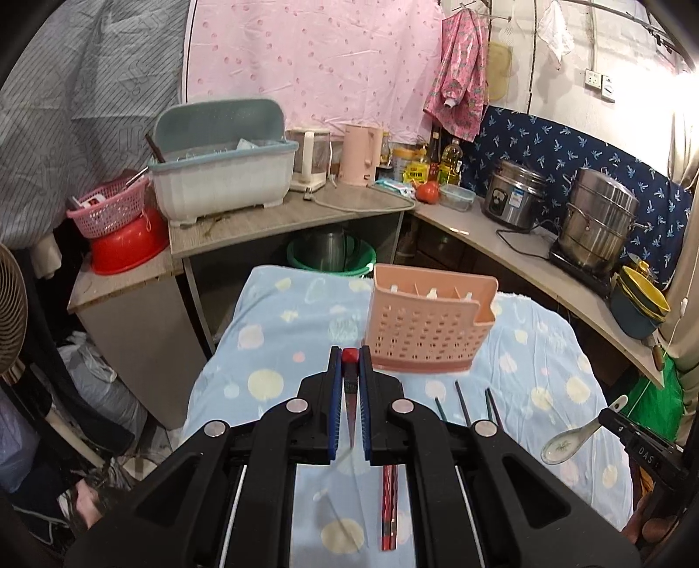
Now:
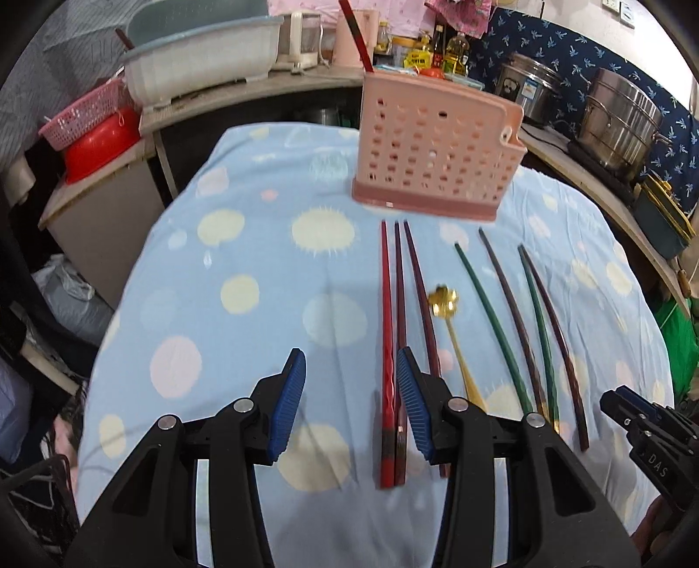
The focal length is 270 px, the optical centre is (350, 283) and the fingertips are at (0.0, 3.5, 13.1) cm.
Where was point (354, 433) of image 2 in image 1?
[366, 525]
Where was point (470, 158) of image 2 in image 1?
[450, 338]
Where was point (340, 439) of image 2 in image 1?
[358, 527]
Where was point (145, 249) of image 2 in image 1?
[199, 388]
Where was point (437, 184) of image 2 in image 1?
[424, 355]
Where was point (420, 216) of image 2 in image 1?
[412, 375]
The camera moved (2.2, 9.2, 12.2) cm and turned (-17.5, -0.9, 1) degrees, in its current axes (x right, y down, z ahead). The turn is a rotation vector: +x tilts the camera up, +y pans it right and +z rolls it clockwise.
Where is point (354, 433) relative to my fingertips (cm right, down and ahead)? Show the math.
In image 1: (366, 525)
Lens distortion: too large to triangulate
Depth ≈ 15.3 cm
Right of the camera ≈ 0.3 cm
Down from the camera ≈ 9.5 cm
Offset = (right, down, depth) - fingertips = (0.3, 9.5, 15.3) - (0.0, 3.5, 13.1) = (0.3, 6.0, 2.2) cm
Between the fingers? no
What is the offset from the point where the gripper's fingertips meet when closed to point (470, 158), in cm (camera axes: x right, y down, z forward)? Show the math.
In image 1: (450, 338)
Lens distortion: too large to triangulate
Depth ≈ 23.7 cm
Right of the camera ≈ 12.4 cm
Down from the camera ≈ -12.9 cm
Offset = (right, down, depth) - fingertips = (12.4, -12.9, 23.7) - (0.0, 3.5, 13.1) = (12.4, -16.4, 10.6) cm
Between the fingers? no
